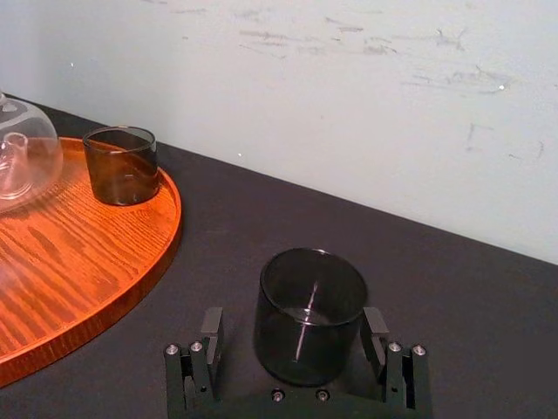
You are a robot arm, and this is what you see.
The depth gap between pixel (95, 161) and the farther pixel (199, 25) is 0.09 m.
